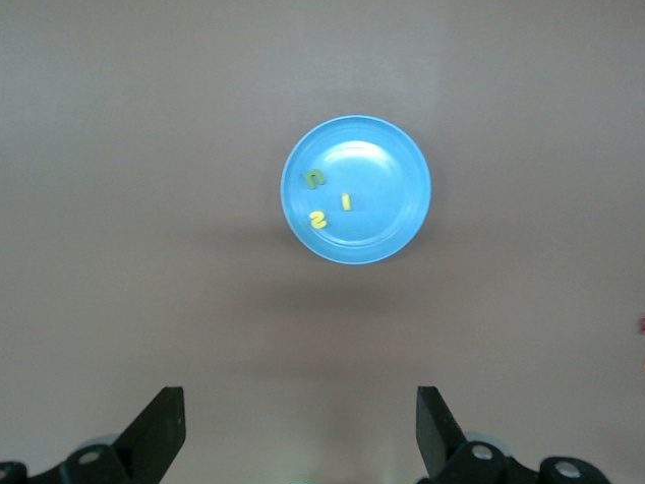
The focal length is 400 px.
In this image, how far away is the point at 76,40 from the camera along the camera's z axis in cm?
51.7

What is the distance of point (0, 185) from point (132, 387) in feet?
1.179

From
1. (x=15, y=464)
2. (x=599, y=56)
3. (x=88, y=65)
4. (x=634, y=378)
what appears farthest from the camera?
(x=634, y=378)

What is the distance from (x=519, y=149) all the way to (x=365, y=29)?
25.5 centimetres

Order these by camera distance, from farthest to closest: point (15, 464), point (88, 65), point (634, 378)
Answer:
point (634, 378), point (88, 65), point (15, 464)

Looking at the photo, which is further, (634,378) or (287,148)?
(634,378)

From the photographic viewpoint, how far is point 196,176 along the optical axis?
551 mm

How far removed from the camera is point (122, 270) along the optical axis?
0.589m

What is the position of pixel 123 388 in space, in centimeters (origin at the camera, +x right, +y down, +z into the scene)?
(-32.2, 23.8, 63.4)

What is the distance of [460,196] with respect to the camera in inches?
21.25

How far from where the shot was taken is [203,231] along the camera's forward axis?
56.9cm

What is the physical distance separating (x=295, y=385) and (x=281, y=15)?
0.527 m

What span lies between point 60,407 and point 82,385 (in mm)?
60

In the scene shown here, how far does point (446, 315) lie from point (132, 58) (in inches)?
22.04

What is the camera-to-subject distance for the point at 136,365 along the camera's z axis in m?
0.624

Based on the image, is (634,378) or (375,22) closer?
(375,22)

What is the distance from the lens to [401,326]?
0.587 metres

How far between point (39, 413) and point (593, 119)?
0.948 metres

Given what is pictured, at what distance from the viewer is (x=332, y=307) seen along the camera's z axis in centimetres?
58.5

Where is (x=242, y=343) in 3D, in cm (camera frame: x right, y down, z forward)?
(-12.3, 15.6, 60.6)

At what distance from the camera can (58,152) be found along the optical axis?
55.3 cm

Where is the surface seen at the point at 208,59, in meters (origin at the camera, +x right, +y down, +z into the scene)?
(-0.149, -0.238, 0.515)

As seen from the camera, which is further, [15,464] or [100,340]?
[100,340]
